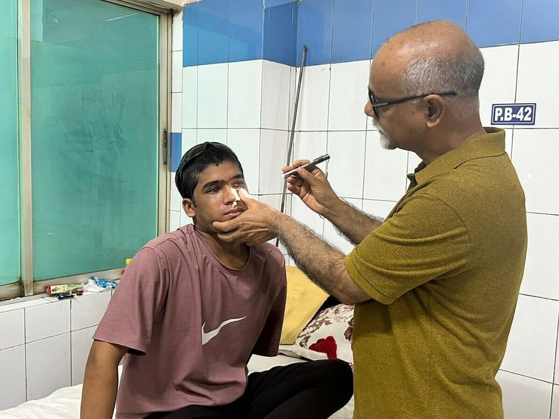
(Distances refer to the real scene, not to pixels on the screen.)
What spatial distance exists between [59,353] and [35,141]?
96 centimetres

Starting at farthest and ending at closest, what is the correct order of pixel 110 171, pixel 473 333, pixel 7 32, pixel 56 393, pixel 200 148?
1. pixel 110 171
2. pixel 7 32
3. pixel 56 393
4. pixel 200 148
5. pixel 473 333

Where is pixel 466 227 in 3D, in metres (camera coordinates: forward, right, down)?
(1.10, 0.38, 0.04)

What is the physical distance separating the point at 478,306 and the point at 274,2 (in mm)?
1961

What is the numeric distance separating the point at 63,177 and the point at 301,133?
3.90 ft

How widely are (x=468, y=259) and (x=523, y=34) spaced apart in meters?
1.35

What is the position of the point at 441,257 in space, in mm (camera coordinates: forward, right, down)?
(1108, 327, 97)

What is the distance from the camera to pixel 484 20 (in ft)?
7.18

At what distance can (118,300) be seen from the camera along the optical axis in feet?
4.21

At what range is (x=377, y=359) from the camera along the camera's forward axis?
1.27 m

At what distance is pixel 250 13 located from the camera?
8.74ft

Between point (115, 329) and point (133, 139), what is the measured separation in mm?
1793

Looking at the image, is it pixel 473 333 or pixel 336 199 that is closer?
pixel 473 333

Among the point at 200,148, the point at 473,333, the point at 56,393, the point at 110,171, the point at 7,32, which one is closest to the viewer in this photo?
the point at 473,333

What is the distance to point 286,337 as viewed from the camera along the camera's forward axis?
2.34 m

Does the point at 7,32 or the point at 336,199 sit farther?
the point at 7,32

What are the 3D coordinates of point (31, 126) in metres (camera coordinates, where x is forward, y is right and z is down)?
(2.41, -1.10, -0.37)

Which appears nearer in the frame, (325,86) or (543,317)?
(543,317)

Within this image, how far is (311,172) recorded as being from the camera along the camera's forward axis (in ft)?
5.01

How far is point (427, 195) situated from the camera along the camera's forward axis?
1.13m

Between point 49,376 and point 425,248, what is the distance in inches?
77.7

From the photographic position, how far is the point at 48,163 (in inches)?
98.6

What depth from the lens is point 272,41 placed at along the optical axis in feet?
8.73
